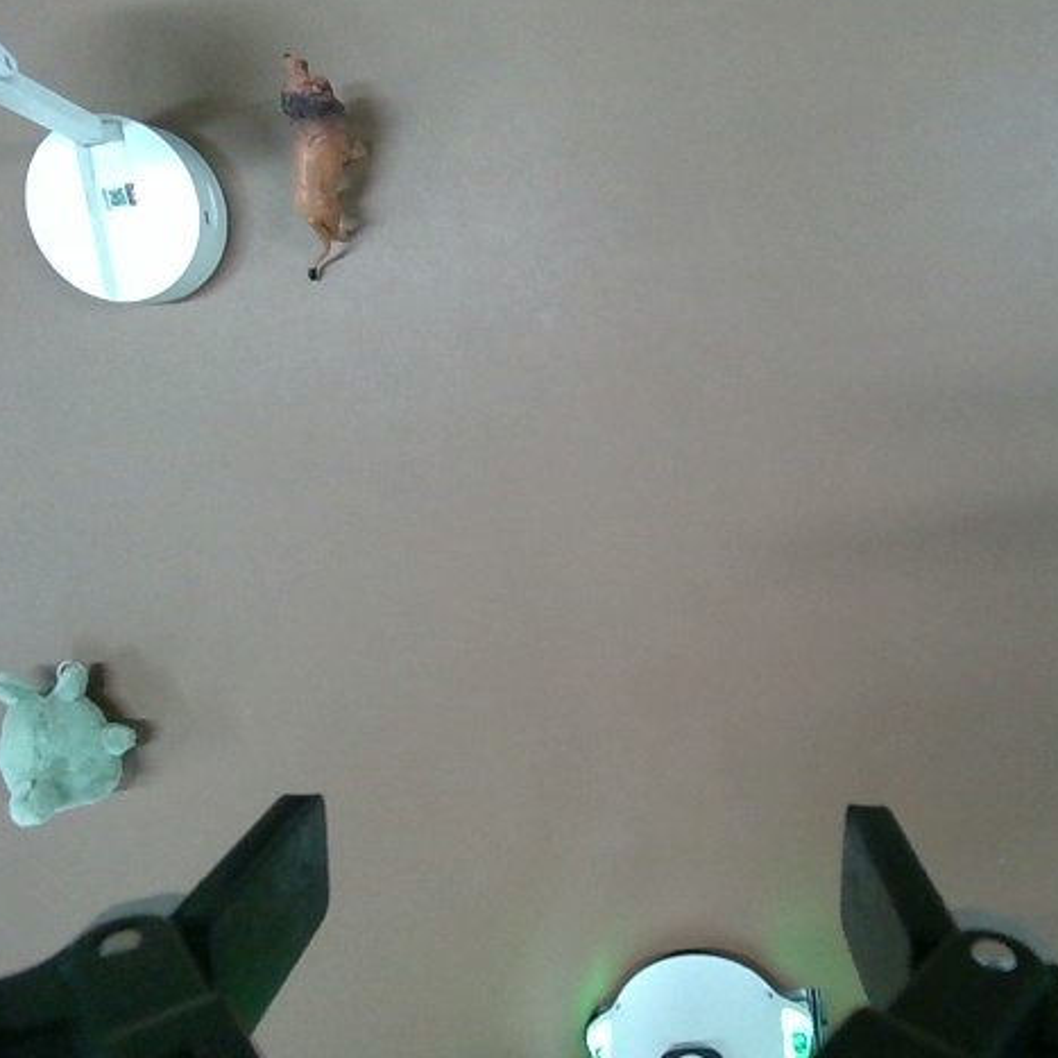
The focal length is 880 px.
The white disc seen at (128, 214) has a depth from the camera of 22.6 inches.
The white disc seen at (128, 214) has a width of 4.8 inches.
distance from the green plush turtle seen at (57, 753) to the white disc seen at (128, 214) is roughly 15.6 inches
